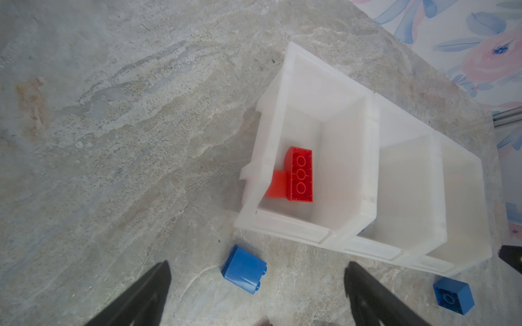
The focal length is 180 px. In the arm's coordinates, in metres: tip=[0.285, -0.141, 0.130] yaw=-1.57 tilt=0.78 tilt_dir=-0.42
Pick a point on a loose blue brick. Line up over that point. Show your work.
Loose blue brick: pixel (244, 270)
Going straight down, the gripper lands at: (217, 238)
Offset right in the picture: about 0.026 m
Offset up in the picture: about -0.028 m
Picture right, in the arm's axes = (cos(yaw), sin(yaw)) = (cos(-1.57), sin(-1.57)) = (0.001, -1.000)
Picture up, in the arm's axes = (-sin(yaw), cos(yaw)) = (1.000, 0.001)
Move = offset right * picture right + offset up * picture up = 0.026 * (0.001, -1.000) + (-0.028) * (1.000, 0.001) = (-0.028, -0.026) m
Target = tip + move = (0.285, -0.141) + (-0.028, -0.026) = (0.257, -0.167) m
Length of the move = sqrt((-0.028)^2 + (-0.026)^2) = 0.038 m
Lined up before the move (within 0.02 m)? 0.038 >= 0.02, so no
